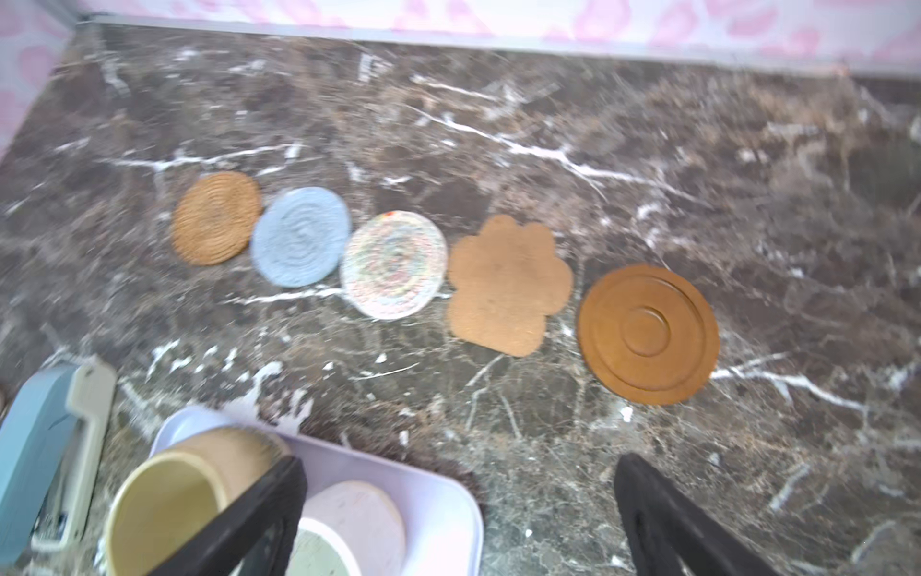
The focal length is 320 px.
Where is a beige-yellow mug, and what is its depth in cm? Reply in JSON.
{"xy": [180, 488], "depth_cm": 24.1}
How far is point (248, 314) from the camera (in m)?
0.333
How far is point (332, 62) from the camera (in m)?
0.403
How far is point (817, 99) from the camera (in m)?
0.311
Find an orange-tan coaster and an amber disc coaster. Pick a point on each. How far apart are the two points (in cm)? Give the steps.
Orange-tan coaster: at (510, 277), depth ≈ 30.1 cm
Amber disc coaster: at (216, 214), depth ≈ 36.3 cm
Difference across the image ≈ 32.7 cm
Depth difference = 36.3 − 30.1 = 6.2 cm
Distance = √(difference across the image² + depth difference²) = √(32.7² + 6.2²) = 33.3 cm
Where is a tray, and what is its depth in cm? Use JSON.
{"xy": [436, 505], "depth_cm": 26.4}
